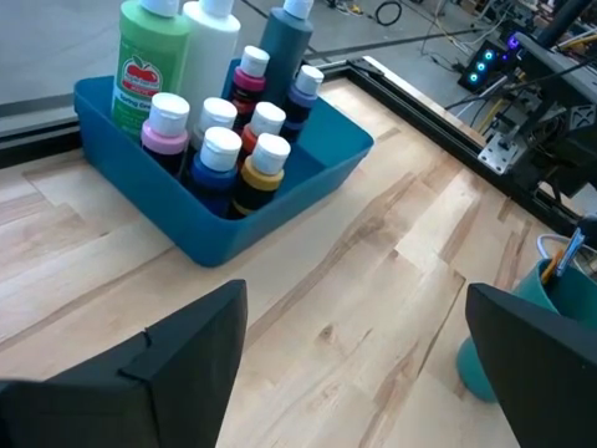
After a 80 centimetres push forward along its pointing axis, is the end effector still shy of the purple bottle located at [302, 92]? no
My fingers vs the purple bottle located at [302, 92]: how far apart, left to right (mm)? 33 millimetres to the left
